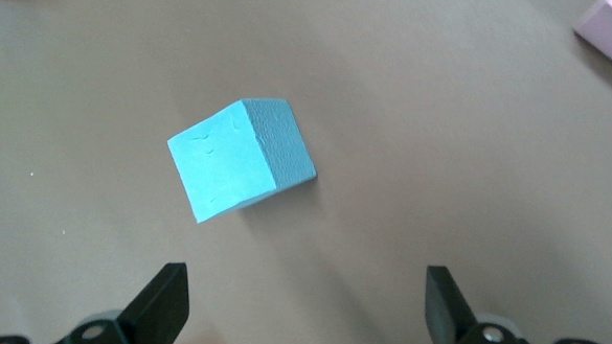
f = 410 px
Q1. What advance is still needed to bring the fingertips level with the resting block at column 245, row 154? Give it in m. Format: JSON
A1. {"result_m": 0.082}

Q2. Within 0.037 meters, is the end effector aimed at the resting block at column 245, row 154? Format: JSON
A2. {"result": false}

